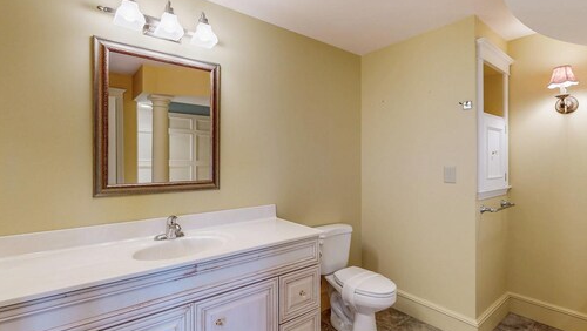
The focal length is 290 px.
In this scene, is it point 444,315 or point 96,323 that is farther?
point 444,315

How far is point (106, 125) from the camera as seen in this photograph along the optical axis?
162 cm

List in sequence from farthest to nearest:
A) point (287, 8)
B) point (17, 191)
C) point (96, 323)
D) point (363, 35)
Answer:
point (363, 35) → point (287, 8) → point (17, 191) → point (96, 323)

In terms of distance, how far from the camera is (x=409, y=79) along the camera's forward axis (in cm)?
238

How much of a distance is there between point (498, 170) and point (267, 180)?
1840mm

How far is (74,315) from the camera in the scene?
1121 mm

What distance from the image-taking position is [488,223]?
213cm

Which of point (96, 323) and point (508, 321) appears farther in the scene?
point (508, 321)

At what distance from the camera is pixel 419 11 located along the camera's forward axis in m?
1.96

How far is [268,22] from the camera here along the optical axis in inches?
86.0

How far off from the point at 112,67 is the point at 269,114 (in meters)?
0.99

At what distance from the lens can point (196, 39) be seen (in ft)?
5.88

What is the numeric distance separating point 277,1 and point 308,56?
1.87 ft

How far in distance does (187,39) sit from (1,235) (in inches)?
53.3

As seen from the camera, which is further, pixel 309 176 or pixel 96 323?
pixel 309 176

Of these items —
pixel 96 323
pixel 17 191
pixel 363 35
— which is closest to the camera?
pixel 96 323

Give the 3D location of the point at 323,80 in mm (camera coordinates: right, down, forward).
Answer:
(273, -746, 2513)

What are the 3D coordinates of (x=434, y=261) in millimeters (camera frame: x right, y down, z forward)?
(1127, 754, 2227)

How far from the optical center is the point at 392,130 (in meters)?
2.53

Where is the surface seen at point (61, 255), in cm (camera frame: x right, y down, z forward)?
(-106, 41, 144)

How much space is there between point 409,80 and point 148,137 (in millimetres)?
2008

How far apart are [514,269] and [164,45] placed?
318 centimetres

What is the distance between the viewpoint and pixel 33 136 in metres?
1.47
